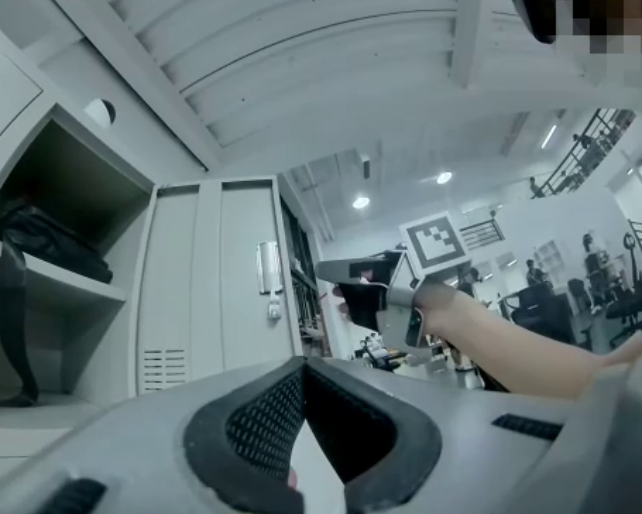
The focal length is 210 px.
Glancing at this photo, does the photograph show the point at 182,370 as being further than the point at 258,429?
Yes

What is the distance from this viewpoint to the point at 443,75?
3.596ft

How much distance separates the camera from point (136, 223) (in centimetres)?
35.2

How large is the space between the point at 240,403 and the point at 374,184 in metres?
5.165

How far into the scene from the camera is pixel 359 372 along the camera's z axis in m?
0.095

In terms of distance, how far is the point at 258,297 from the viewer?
1.043ft

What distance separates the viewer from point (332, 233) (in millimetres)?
5904

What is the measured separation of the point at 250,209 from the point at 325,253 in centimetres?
551.5

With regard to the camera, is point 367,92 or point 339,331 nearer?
point 367,92

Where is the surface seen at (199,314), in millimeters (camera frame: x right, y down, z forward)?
(-184, 89, 290)

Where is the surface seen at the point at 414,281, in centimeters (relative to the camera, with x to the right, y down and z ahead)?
(9.6, 2.6, 21.2)

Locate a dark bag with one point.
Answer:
(50, 240)

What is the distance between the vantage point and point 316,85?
3.684 ft

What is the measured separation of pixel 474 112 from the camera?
4.094ft

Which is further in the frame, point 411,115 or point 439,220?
point 411,115

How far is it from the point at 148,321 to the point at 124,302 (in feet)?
0.244

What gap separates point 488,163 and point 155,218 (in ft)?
21.499

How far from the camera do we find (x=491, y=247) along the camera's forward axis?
538.0 cm
